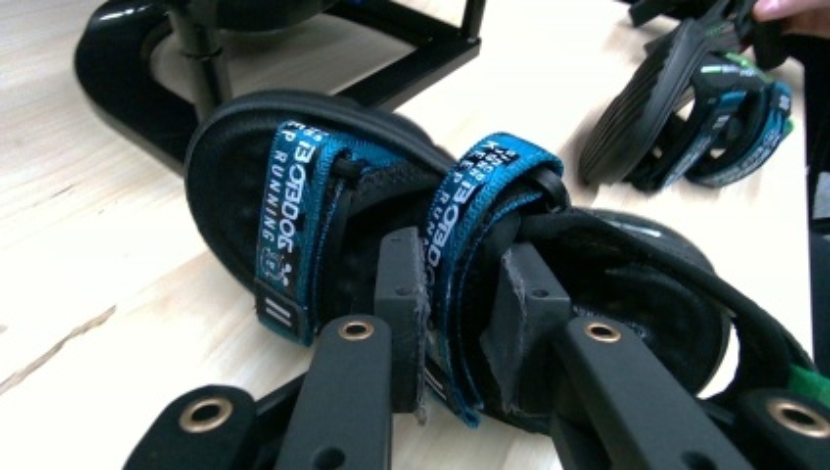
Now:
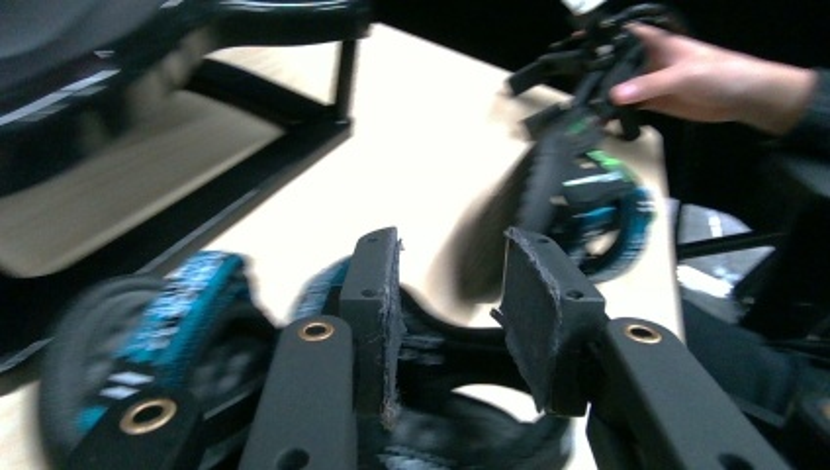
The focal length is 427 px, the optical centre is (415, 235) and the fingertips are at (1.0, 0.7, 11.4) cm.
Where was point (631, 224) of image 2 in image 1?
[768, 119]
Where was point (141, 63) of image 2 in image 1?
out of view
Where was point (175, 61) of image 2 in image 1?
out of view
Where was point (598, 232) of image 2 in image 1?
[732, 118]
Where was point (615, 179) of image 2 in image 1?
[753, 75]
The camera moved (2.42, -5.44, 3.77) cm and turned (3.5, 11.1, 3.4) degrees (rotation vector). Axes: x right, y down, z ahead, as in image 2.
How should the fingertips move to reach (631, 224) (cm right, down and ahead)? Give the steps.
In image 1: (768, 119)
Lens distortion: small
Corrected for the turn = (768, 119) rotated by (-3.5, -11.1, -3.4) degrees = (637, 143)
Parallax in y = 143 − 224 = -81 px
Pixels from centre = 143 − 235 = -92 px
Depth = (focal length × move down − pixels from centre × move ahead) ÷ parallax = (427 × (-5.44) − (-92) × 3.77) ÷ (-81) = (-2322.88 − (-346.84)) ÷ (-81) = -1976.04 ÷ (-81) = 24.4 cm
Right of the camera = (x − centre x) × depth ÷ focal length = (631 − 415) × 24.4 ÷ 427 = 12.3 cm
Down from the camera = (y − centre y) × depth ÷ focal length = (224 − 235) × 24.4 ÷ 427 = -0.6 cm
From the fingertips = (right, down, depth) − fingertips = (12.3, -0.6, 24.4) − (1.0, 0.7, 11.4) = (11.3, -1.3, 13.0) cm
Is that point where the fingertips would close? no
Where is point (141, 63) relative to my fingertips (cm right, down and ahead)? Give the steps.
In image 1: out of view, so can't triangulate
Depth ≈ 14.5 cm
Right of the camera = (x − centre x) × depth ÷ focal length = (141 − 415) × 14.5 ÷ 427 = -9.3 cm
Down from the camera = (y − centre y) × depth ÷ focal length = (63 − 235) × 14.5 ÷ 427 = -5.8 cm
From the fingertips = (right, down, depth) − fingertips = (-9.3, -5.8, 14.5) − (1.0, 0.7, 11.4) = (-10.3, -6.5, 3.1) cm
Is that point where the fingertips would close? no
